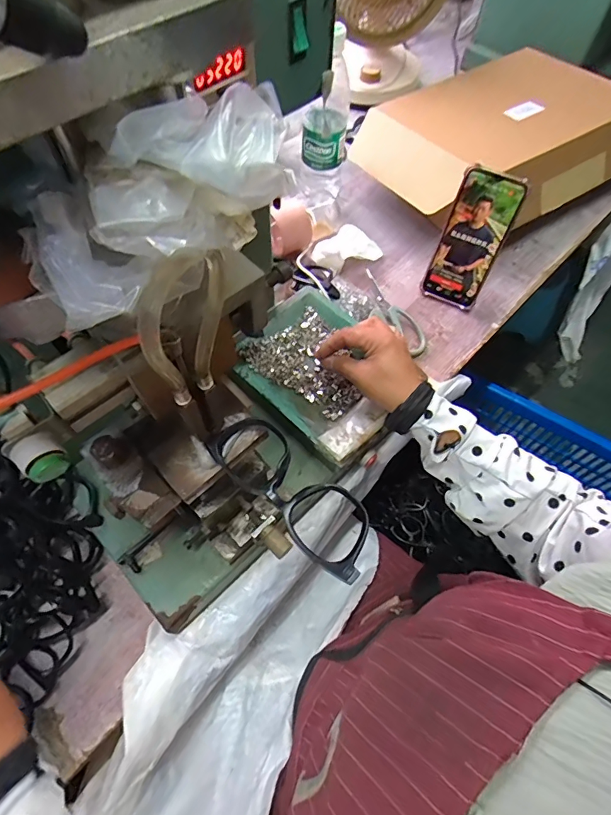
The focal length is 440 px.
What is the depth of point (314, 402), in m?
0.484
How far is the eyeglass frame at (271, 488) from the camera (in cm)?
29.7
